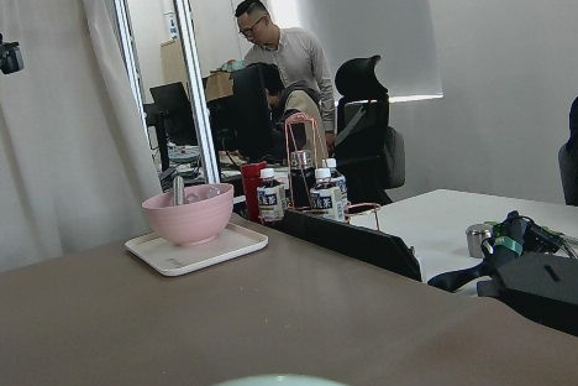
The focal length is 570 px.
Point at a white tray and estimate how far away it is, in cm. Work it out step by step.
Pixel: (172, 260)
Opposite edges: (140, 257), (267, 241)
Size in the image = √((267 - 140)² + (257 - 241)²) = 128 px
True size ≈ 26.4 cm
Distance = focal length · true size / size in the image = 570 · 26.4 / 128 = 117.6 cm
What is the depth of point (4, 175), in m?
1.779
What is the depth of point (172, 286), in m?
0.954
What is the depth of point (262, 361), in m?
0.647
